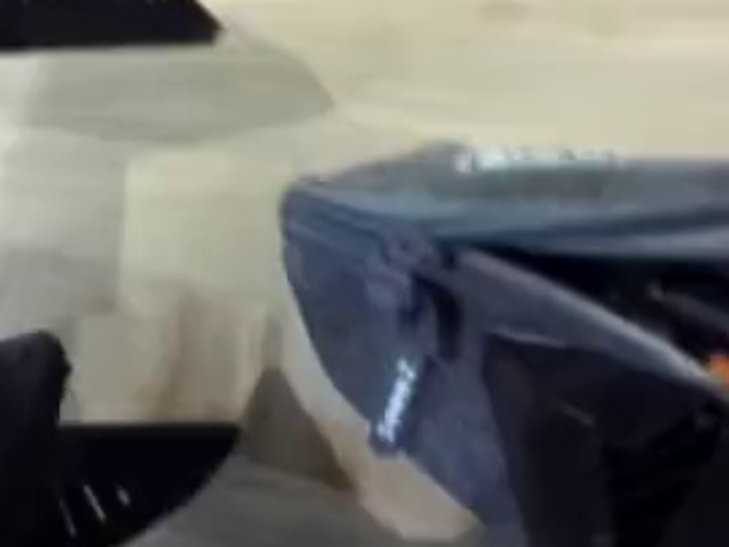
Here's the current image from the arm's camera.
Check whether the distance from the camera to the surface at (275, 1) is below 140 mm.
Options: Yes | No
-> No
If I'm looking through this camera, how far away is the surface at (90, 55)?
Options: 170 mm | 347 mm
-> 347 mm
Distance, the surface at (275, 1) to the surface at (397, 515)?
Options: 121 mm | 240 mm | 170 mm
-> 170 mm
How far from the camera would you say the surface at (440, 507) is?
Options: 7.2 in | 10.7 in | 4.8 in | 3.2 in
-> 10.7 in
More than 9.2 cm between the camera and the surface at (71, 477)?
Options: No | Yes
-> Yes
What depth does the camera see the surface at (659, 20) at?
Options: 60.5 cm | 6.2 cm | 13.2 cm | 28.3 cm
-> 28.3 cm
